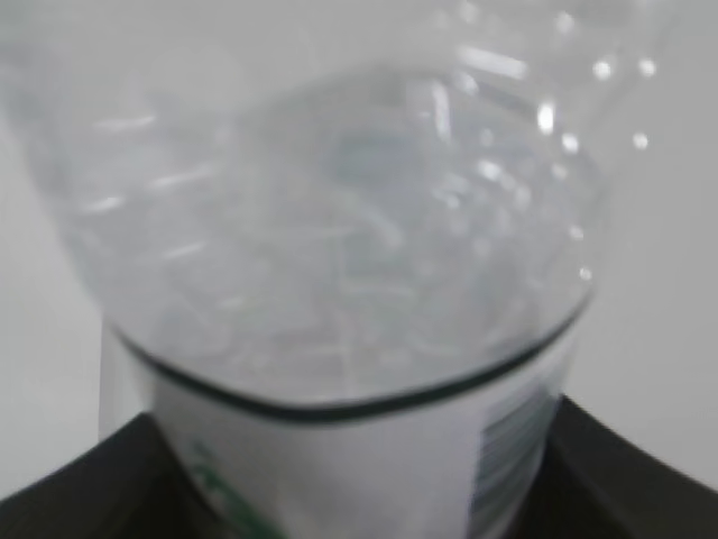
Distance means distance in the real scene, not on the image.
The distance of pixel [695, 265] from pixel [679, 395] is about 6.8 centimetres.
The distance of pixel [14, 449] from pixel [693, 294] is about 40.8 centimetres.
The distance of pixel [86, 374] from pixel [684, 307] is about 41.1 centimetres.
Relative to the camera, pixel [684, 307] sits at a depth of 28.9 centimetres.
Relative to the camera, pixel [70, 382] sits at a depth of 41.5 centimetres.
